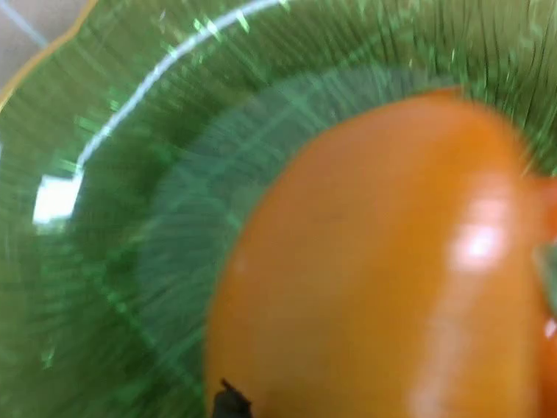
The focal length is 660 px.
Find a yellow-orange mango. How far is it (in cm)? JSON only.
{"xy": [380, 323], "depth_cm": 10.1}
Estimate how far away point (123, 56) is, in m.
0.233
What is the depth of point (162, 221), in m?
0.237
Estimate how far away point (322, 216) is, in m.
0.114
